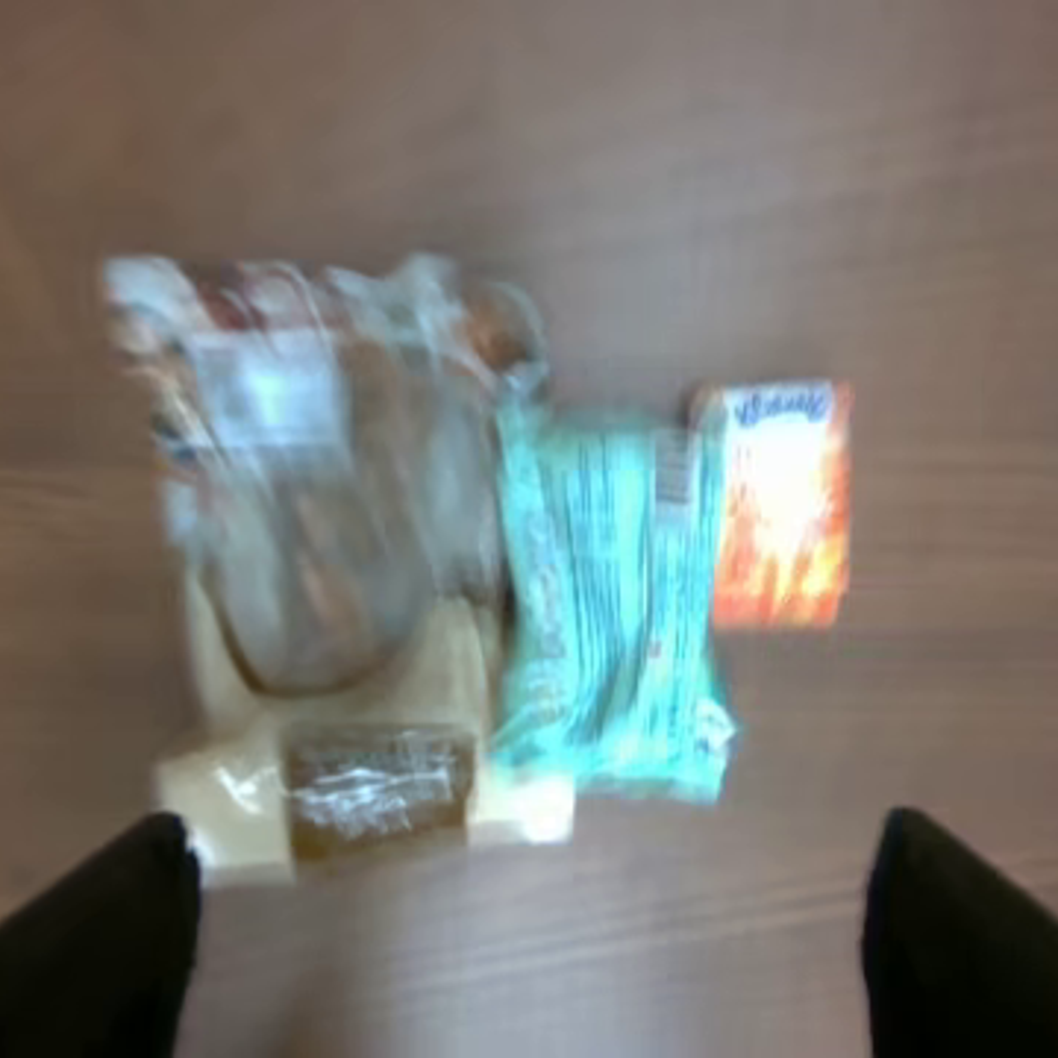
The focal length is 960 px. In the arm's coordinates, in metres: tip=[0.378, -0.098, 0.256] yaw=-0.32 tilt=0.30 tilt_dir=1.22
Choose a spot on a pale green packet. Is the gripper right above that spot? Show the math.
Pale green packet: at (618, 721)
Where the gripper would land: (475, 513)
Error right in the image ≈ 0.046 m
Error up in the image ≈ -0.060 m
Image right, in the arm's axes = (cos(yaw), sin(yaw)) = (cos(-0.32), sin(-0.32)) = (0.949, -0.315)
Image up, in the arm's axes = (-sin(yaw), cos(yaw)) = (0.315, 0.949)
Move = error right · image right + error up · image up = 0.046 · (0.949, -0.315) + (-0.060) · (0.315, 0.949) = (0.025, -0.071) m
Goal = tip + move = (0.378, -0.098) + (0.025, -0.071) = (0.403, -0.169) m
Length of the move = √(0.025² + (-0.071)²) = 0.075 m
Lined up (within 0.02 m)? 0.075 ≥ 0.02, so no
